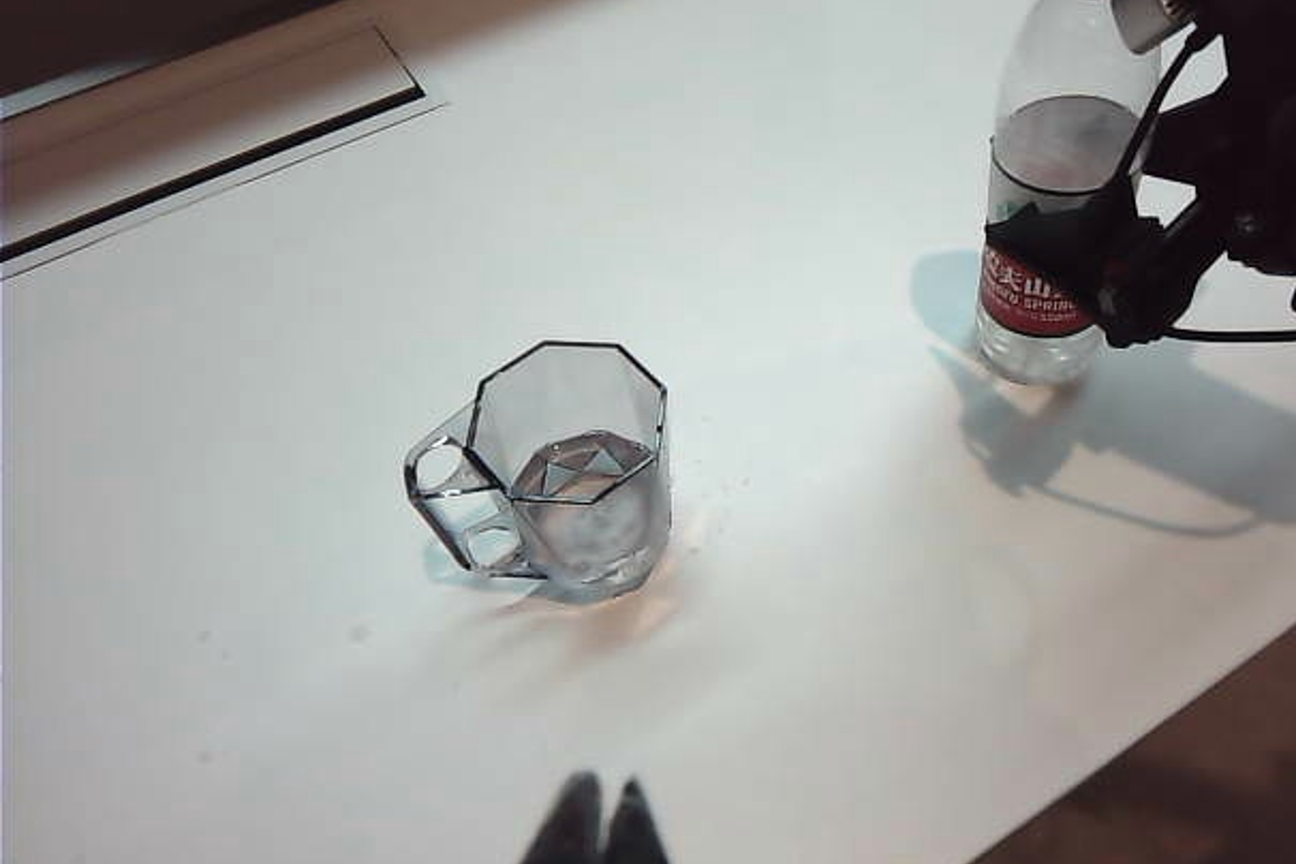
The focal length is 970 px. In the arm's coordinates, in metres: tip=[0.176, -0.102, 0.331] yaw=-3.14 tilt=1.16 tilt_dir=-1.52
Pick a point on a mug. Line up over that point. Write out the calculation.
Mug: at (567, 480)
Spot straight below the gripper: below the image
Error right in the image: about -0.083 m
Error up in the image: about 0.236 m
Image right, in the arm's axes = (cos(yaw), sin(yaw)) = (cos(-3.14), sin(-3.14)) = (-1.000, -0.002)
Image up, in the arm's axes = (-sin(yaw), cos(yaw)) = (0.002, -1.000)
Move = error right * image right + error up * image up = -0.083 * (-1.000, -0.002) + 0.236 * (0.002, -1.000) = (0.083, -0.236) m
Target = tip + move = (0.176, -0.102) + (0.083, -0.236) = (0.259, -0.338) m
Distance to move = sqrt(0.083^2 + (-0.236)^2) = 0.250 m
Lined up already (within 0.02 m)? 0.250 >= 0.02, so no
